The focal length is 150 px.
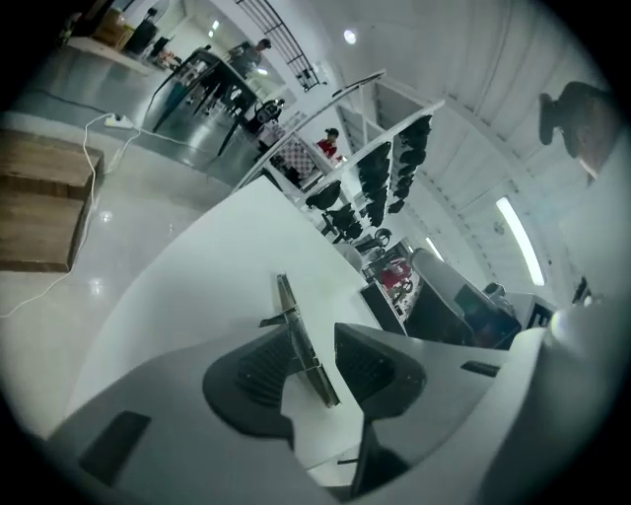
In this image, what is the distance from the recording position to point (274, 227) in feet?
1.146

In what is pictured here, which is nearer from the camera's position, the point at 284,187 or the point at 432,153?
the point at 284,187

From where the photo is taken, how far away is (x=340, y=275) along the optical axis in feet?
1.708

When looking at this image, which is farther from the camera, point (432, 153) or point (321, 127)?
point (321, 127)

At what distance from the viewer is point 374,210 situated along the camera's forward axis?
1826mm

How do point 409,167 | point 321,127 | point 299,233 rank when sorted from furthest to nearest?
point 321,127, point 409,167, point 299,233

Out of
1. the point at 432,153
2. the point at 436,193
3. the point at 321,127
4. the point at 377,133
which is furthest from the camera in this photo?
the point at 321,127

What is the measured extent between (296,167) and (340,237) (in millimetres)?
1458

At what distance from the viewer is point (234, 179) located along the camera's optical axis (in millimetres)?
1358

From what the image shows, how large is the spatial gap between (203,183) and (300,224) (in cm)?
119.9

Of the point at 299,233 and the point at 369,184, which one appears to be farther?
the point at 369,184

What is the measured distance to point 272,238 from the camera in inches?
12.43

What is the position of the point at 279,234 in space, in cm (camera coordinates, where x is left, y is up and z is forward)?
(8.5, 4.5, 34.8)

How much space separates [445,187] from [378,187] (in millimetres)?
2554

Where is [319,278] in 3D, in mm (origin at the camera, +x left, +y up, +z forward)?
(-12, -66, 384)

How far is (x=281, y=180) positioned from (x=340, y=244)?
2.555 ft

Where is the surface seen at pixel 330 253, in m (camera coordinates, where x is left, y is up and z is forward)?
(-0.060, -0.003, 0.574)

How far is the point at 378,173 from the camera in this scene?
935 millimetres

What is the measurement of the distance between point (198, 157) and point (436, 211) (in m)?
4.524

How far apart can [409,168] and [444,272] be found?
1.591 meters

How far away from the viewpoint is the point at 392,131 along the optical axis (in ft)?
2.326

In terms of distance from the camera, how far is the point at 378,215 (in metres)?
2.024

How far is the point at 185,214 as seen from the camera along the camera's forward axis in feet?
3.411
